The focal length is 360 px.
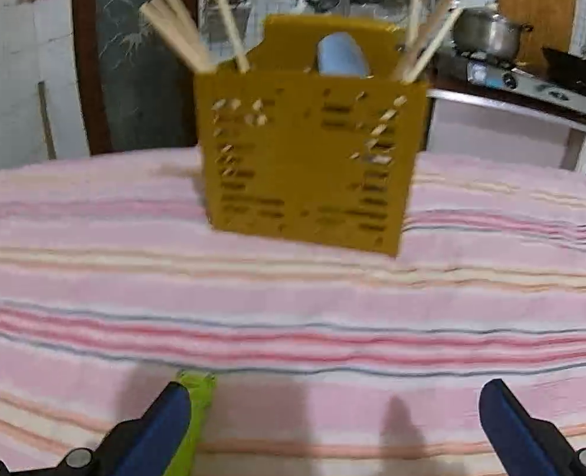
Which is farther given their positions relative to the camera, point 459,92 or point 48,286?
point 459,92

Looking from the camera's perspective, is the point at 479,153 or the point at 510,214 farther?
the point at 479,153

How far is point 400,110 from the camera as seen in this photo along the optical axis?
206 millimetres

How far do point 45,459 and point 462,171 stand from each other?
0.440 meters

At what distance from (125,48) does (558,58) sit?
1.779 meters

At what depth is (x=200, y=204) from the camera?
1.058 ft

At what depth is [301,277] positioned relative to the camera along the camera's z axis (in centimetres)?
23.8

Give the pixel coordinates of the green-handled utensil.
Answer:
[182, 457]

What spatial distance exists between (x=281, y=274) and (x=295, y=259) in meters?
0.021

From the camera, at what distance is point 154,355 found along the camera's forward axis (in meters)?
0.187

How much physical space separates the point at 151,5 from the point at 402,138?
0.600 ft

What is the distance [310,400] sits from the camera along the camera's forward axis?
0.534 feet

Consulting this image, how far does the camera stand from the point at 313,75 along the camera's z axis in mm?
206

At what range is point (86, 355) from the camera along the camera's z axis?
0.185 meters

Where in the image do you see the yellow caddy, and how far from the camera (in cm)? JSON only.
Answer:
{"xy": [308, 156], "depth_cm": 23.8}

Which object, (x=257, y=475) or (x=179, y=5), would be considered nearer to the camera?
(x=257, y=475)

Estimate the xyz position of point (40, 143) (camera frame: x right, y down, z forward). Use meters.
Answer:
(-1.276, -0.508, 1.462)

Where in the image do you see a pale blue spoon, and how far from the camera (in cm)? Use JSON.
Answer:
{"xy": [341, 56], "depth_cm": 25.3}

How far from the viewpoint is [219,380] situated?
17.2cm

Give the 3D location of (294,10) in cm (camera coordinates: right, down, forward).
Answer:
(-1.8, -89.9, 122.9)
